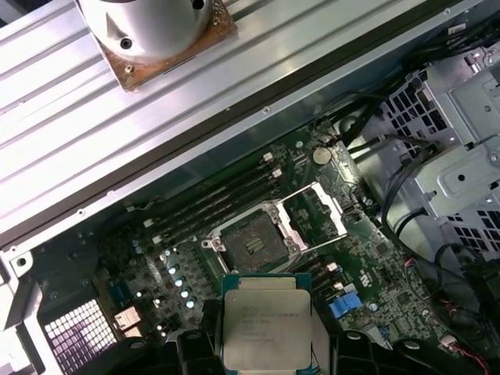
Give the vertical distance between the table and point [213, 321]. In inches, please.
Its height is 9 in.
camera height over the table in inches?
The camera is at 14 in.
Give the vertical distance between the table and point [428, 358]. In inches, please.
It's 10 in up.
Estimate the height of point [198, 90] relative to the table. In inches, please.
Its height is 0 in.
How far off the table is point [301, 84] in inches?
Its height is 7 in.
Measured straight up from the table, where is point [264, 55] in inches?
Its height is 0 in.
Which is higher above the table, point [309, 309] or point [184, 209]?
It's point [309, 309].
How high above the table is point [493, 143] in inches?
It's 4 in up.
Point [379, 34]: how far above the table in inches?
It's 7 in up.
